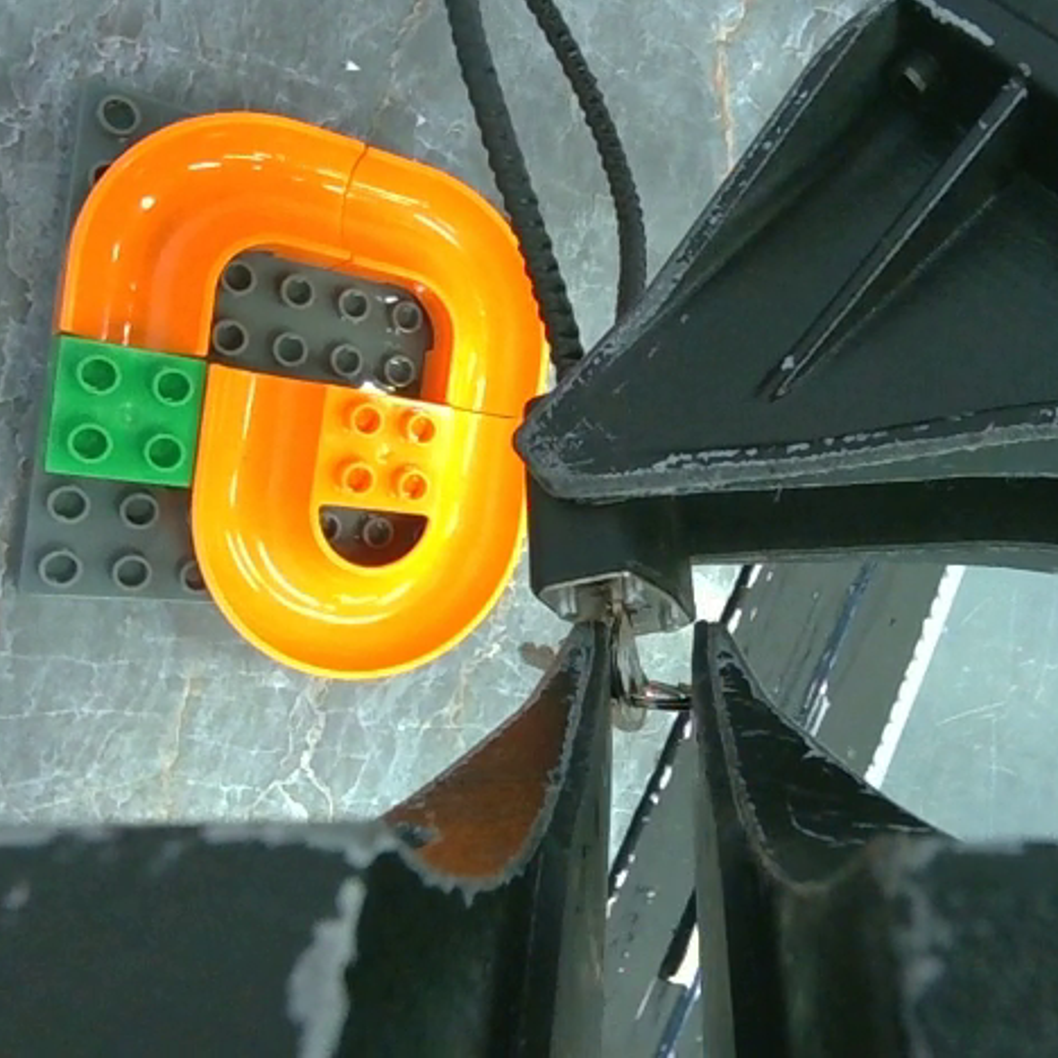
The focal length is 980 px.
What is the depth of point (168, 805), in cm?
27.1
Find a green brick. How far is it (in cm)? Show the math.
Location: (120, 417)
Edges: (113, 480), (132, 348)
Span in pixels = √((132 − 113)² + (480 − 348)²) = 133 px
Real span ≈ 3.1 cm
Distance from the camera = focal length × real span ÷ span in pixels = 980 × 3.1 ÷ 133 = 22.8 cm
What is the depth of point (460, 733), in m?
0.325
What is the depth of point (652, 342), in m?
0.135
